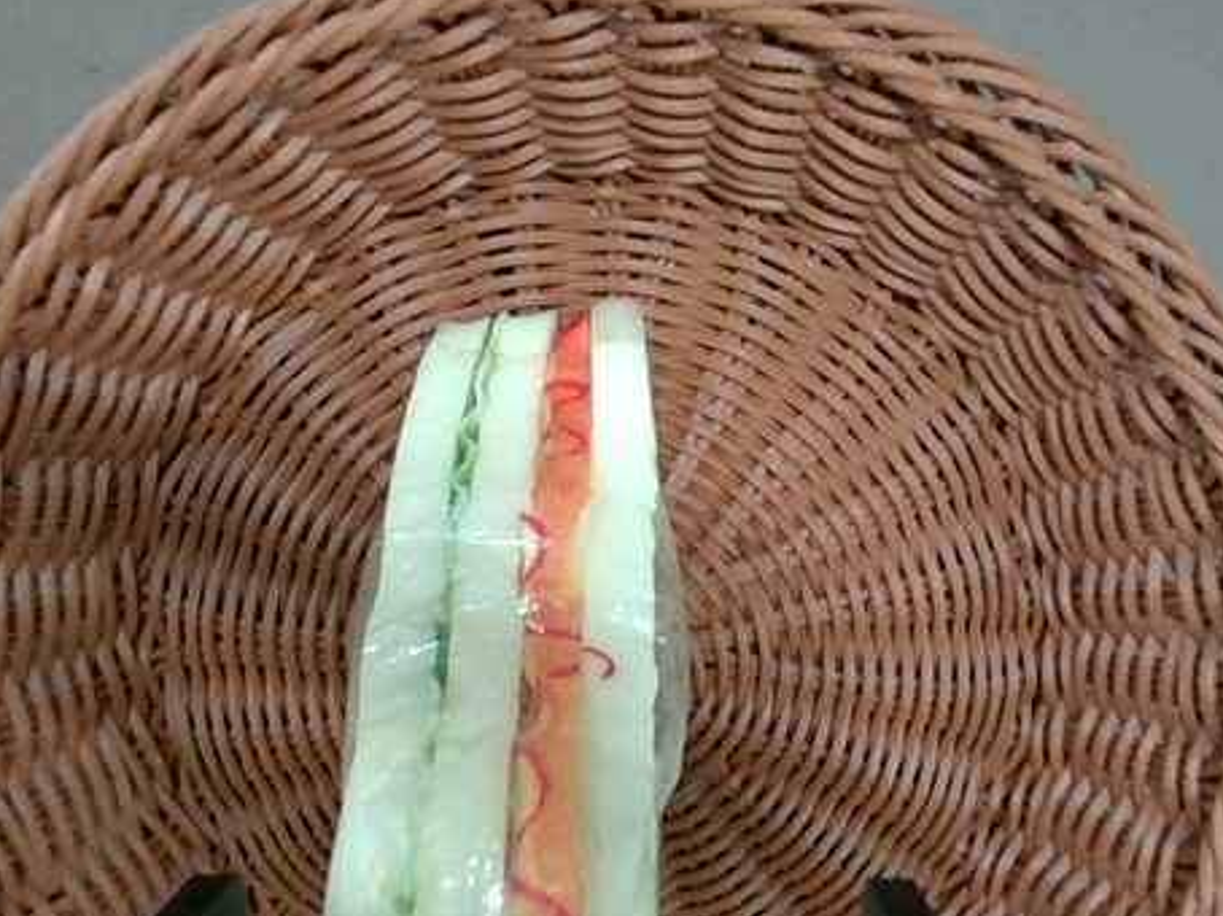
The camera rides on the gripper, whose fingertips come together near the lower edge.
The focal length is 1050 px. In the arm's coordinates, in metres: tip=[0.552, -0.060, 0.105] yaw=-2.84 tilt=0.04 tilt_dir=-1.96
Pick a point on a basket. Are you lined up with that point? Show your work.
Basket: at (995, 480)
Where the gripper would land: (562, 895)
Gap right in the image ≈ 0.100 m
Gap up in the image ≈ 0.058 m
Image right, in the arm's axes = (cos(yaw), sin(yaw)) = (cos(-2.84), sin(-2.84)) = (-0.955, -0.297)
Image up, in the arm's axes = (-sin(yaw), cos(yaw)) = (0.297, -0.955)
Move = gap right · image right + gap up · image up = 0.100 · (-0.955, -0.297) + 0.058 · (0.297, -0.955) = (-0.078, -0.085) m
New position = tip + move = (0.552, -0.060) + (-0.078, -0.085) = (0.474, -0.145) m
Length of the move = √((-0.078)² + (-0.085)²) = 0.115 m
Lined up (within 0.02 m)? 0.115 ≥ 0.02, so no
